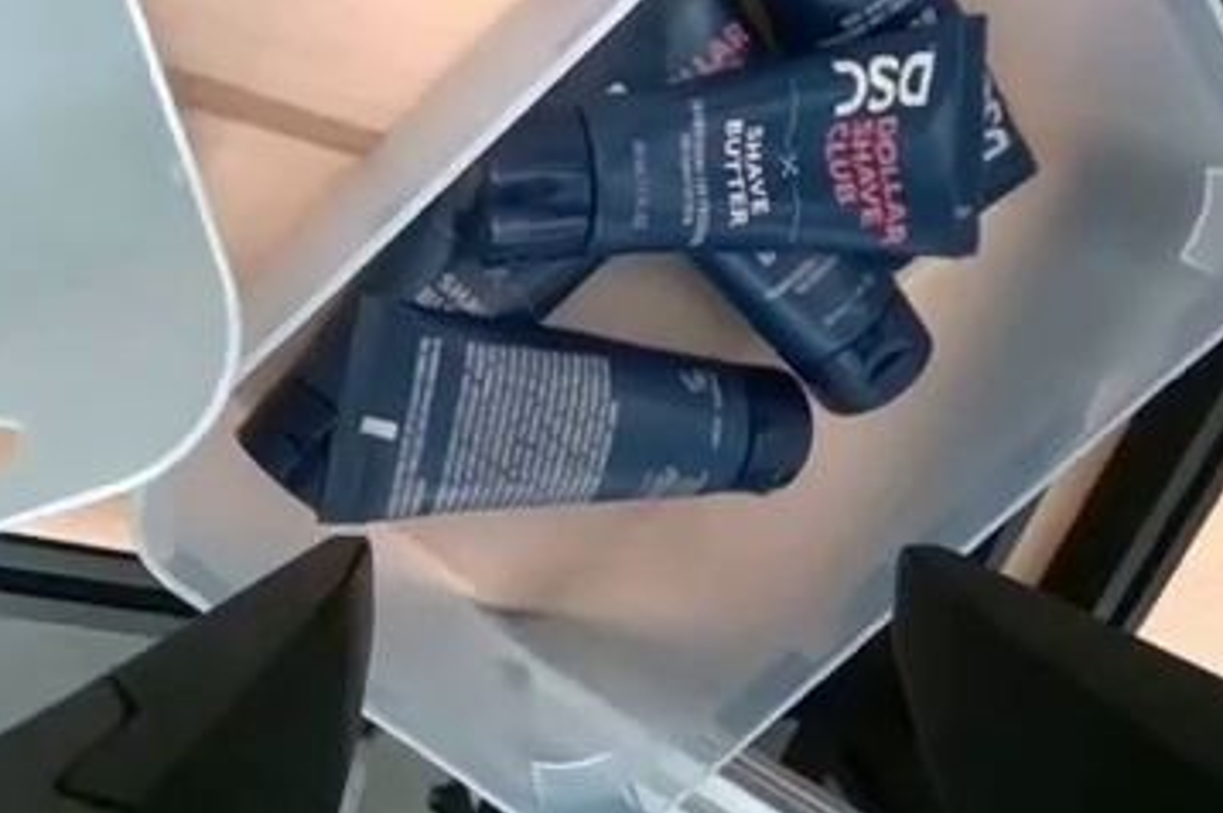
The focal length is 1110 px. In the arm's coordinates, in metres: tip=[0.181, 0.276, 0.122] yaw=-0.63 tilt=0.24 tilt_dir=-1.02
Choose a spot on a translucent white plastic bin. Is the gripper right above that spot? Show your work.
Translucent white plastic bin: pixel (691, 599)
Going straight down, the gripper lands at: (464, 256)
Offset right in the image ~ 0.061 m
Offset up in the image ~ -0.106 m
Image right, in the arm's axes = (cos(yaw), sin(yaw)) = (cos(-0.63), sin(-0.63)) = (0.808, -0.589)
Image up, in the arm's axes = (-sin(yaw), cos(yaw)) = (0.589, 0.808)
Move = offset right * image right + offset up * image up = 0.061 * (0.808, -0.589) + (-0.106) * (0.589, 0.808) = (-0.013, -0.122) m
Goal = tip + move = (0.181, 0.276) + (-0.013, -0.122) = (0.168, 0.154) m
Length of the move = sqrt((-0.013)**2 + (-0.122)**2) = 0.123 m
Lined up (within 0.02 m)? 0.123 >= 0.02, so no
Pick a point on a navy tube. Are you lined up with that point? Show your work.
Navy tube: pixel (503, 415)
Going straight down, the gripper lands at: (464, 256)
Offset right in the image ~ 0.007 m
Offset up in the image ~ -0.031 m
Image right, in the arm's axes = (cos(yaw), sin(yaw)) = (cos(-0.63), sin(-0.63)) = (0.808, -0.589)
Image up, in the arm's axes = (-sin(yaw), cos(yaw)) = (0.589, 0.808)
Move = offset right * image right + offset up * image up = 0.007 * (0.808, -0.589) + (-0.031) * (0.589, 0.808) = (-0.013, -0.029) m
Goal = tip + move = (0.181, 0.276) + (-0.013, -0.029) = (0.168, 0.247) m
Length of the move = sqrt((-0.013)**2 + (-0.029)**2) = 0.032 m
Lined up (within 0.02 m)? 0.032 >= 0.02, so no
